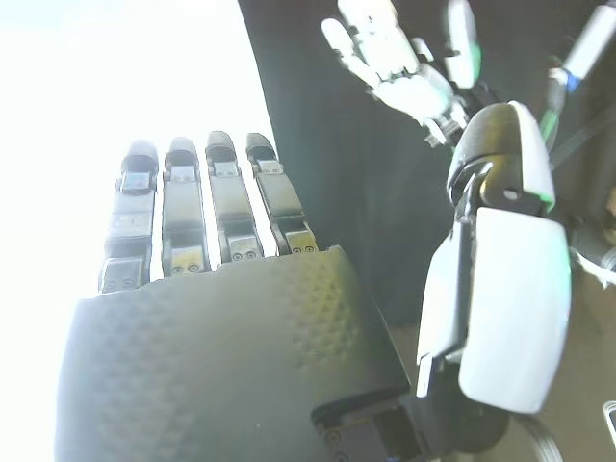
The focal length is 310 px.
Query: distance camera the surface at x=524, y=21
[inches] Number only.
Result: 20.7
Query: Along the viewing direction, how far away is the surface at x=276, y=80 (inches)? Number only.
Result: 22.9
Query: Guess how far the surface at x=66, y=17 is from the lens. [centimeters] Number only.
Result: 32.5
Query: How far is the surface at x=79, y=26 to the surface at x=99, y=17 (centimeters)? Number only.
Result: 2.7
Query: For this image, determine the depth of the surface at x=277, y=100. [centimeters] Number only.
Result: 59.2
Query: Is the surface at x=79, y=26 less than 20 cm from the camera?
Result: No.
